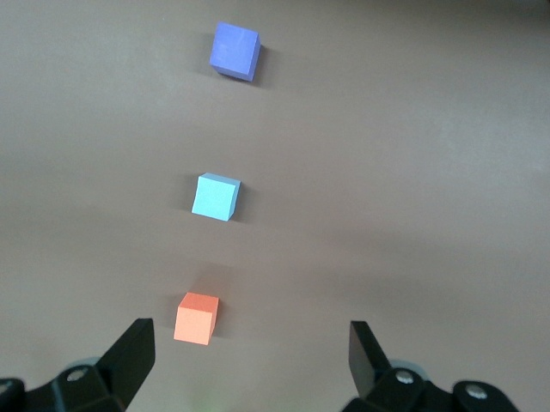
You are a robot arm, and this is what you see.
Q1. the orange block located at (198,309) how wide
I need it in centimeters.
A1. ~6.4 cm.

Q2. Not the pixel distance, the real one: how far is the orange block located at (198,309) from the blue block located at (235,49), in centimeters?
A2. ~42.4 cm.

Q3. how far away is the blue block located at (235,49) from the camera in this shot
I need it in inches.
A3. ~18.9 in.

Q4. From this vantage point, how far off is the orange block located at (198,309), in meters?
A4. ~0.574 m.

